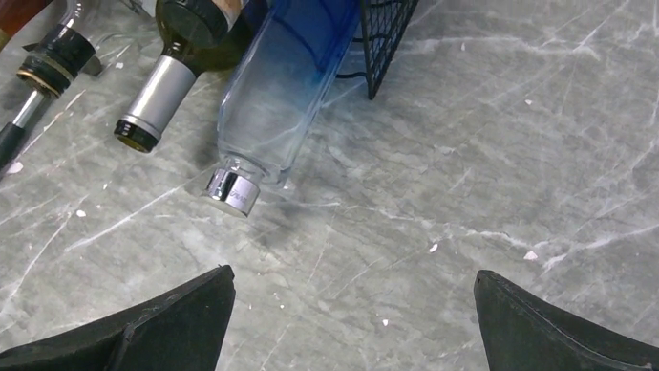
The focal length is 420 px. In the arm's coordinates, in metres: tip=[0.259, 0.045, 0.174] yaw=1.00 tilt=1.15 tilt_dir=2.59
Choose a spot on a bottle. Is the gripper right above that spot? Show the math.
Bottle: at (283, 78)
Spot straight below the gripper: (369, 314)
Offset right in the image ≈ -0.057 m
Offset up in the image ≈ 0.151 m
Image right, in the arm's axes = (cos(yaw), sin(yaw)) = (cos(1.00), sin(1.00)) = (0.540, 0.841)
Image up, in the arm's axes = (-sin(yaw), cos(yaw)) = (-0.841, 0.540)
Move = offset right × image right + offset up × image up = -0.057 × (0.540, 0.841) + 0.151 × (-0.841, 0.540) = (-0.158, 0.034) m
Goal = tip + move = (0.259, 0.045) + (-0.158, 0.034) = (0.101, 0.079) m
Distance to move = √((-0.158)² + 0.034²) = 0.162 m
Lined up (within 0.02 m)? 0.162 ≥ 0.02, so no
